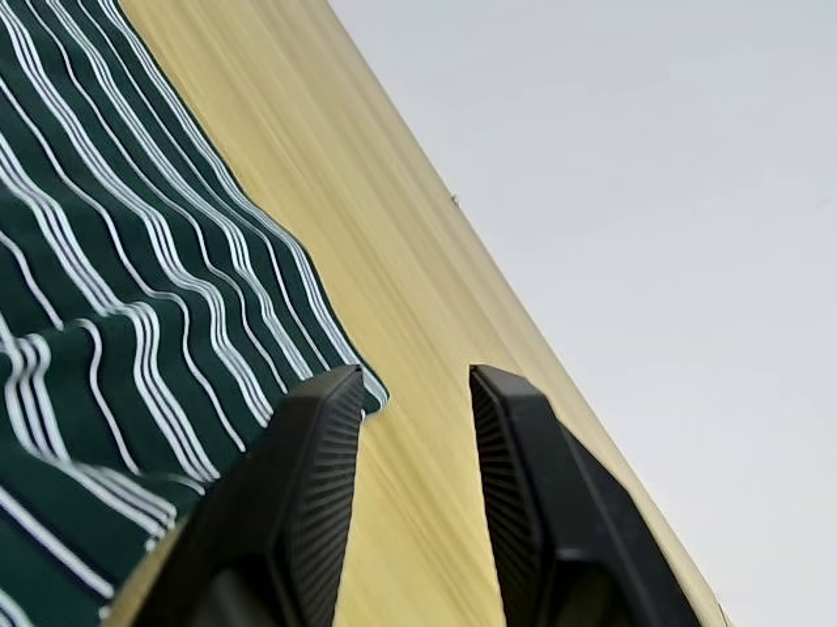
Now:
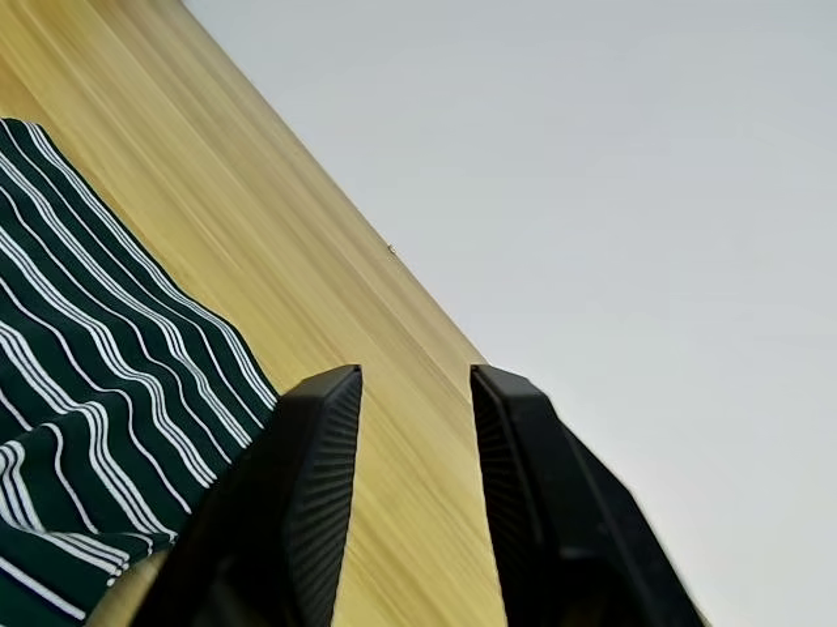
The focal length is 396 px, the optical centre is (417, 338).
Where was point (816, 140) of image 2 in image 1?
out of view
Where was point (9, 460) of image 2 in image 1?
[29, 362]
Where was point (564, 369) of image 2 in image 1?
[629, 354]
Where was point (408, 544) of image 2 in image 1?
[470, 523]
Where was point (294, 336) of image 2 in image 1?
[362, 272]
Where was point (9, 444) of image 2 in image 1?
[31, 341]
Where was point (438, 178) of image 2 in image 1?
[523, 122]
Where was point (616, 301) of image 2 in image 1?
[707, 286]
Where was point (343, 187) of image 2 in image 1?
[412, 123]
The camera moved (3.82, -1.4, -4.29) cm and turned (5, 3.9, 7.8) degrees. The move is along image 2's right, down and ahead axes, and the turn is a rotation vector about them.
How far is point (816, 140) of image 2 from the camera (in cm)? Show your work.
Match in image 1: out of view, so can't triangulate
Depth by eye ≈ 49.3 cm
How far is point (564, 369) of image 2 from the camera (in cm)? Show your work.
Match in image 1: (629, 354)
Lens distortion: small
Without the rotation = (629, 354) rotated by (-5, -3.9, -7.8) degrees = (599, 361)
Disparity in x = 599 − 564 = 35 px
Pixels from centre = 599 − 417 = 182 px
Depth = (focal length × move right − pixels from centre × move ahead) / disparity = (396 × 3.82 − 182 × (-4.29)) / 35 = (1512.72 − (-780.78)) / 35 = 2293.5 / 35 = 65.5 cm
